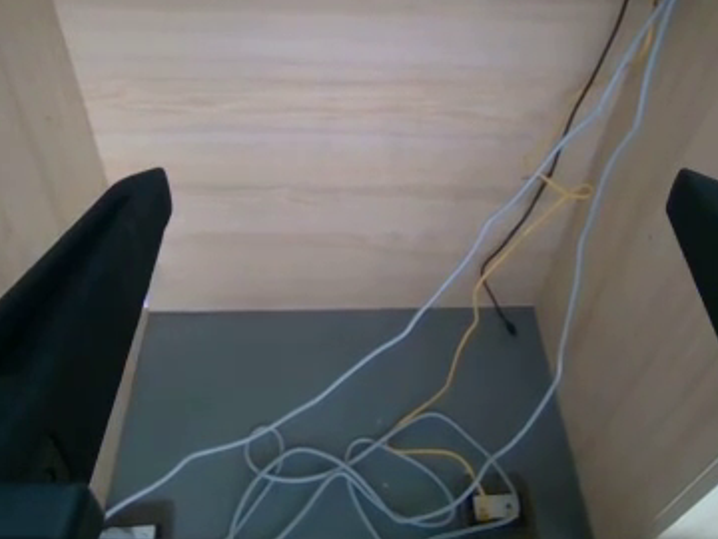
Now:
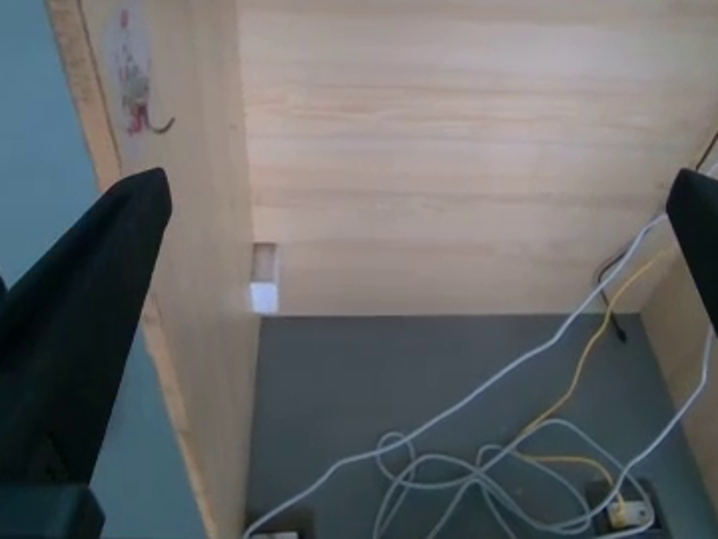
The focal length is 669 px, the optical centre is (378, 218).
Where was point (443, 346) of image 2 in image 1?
[327, 340]
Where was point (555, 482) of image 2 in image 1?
[423, 475]
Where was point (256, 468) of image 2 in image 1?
[121, 458]
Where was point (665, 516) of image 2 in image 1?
[532, 508]
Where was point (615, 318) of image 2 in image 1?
[501, 311]
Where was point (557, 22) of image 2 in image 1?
[378, 12]
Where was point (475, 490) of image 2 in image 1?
[340, 483]
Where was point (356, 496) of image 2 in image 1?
[218, 486]
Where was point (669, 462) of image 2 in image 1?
[543, 456]
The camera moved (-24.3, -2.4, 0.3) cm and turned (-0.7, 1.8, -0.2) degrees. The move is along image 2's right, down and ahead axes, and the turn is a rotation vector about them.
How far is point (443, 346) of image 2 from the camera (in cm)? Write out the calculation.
Match in image 1: (327, 340)
Lens distortion: small
Corrected for the turn = (327, 340) rotated by (0.7, -1.8, 0.2) degrees = (306, 332)
Parallax in x = 306 - 443 = -137 px
Pixels from centre = 306 - 378 = -72 px
Depth = (focal length * move right - pixels from centre * move ahead) / parallax = (669 * (-24.3) - (-72) * 0.3) / (-137) = (-16256.7 - (-21.6)) / (-137) = -16235.1 / (-137) = 118.5 cm
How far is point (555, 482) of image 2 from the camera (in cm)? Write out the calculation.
Match in image 1: (423, 475)
Lens distortion: small
Corrected for the turn = (423, 475) rotated by (0.7, -1.8, 0.2) degrees = (401, 465)
Parallax in x = 401 - 555 = -154 px
Pixels from centre = 401 - 378 = 23 px
Depth = (focal length * move right - pixels from centre * move ahead) / parallax = (669 * (-24.3) - 23 * 0.3) / (-154) = (-16256.7 - 6.9) / (-154) = -16263.6 / (-154) = 105.6 cm
